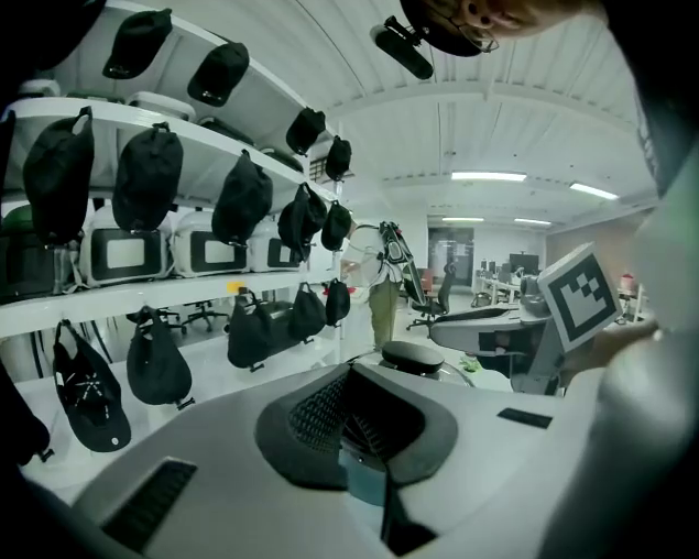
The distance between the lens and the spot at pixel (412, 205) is 4137 mm.
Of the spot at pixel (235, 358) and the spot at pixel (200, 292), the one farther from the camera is the spot at pixel (235, 358).
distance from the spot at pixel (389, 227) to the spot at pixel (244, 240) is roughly 1259 mm
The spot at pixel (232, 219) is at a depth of 370 mm.
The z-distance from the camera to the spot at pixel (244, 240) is 444 mm.
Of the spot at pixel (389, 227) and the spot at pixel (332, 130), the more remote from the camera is the spot at pixel (389, 227).
